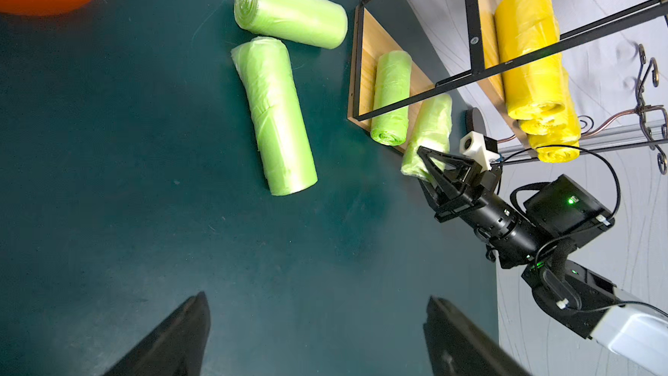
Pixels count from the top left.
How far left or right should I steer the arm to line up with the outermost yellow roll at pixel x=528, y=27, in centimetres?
Best guess: 22.4cm to the right.

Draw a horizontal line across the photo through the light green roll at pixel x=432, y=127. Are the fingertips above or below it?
The fingertips appear below the light green roll at pixel x=432, y=127 in the photo.

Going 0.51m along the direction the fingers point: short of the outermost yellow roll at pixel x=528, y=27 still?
no

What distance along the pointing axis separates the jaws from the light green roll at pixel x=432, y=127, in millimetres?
292mm in the pointing direction.

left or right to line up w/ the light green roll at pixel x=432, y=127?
I'd say right.

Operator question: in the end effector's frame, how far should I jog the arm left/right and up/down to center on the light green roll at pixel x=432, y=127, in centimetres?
Move the gripper 16.4cm to the right and 2.8cm down.

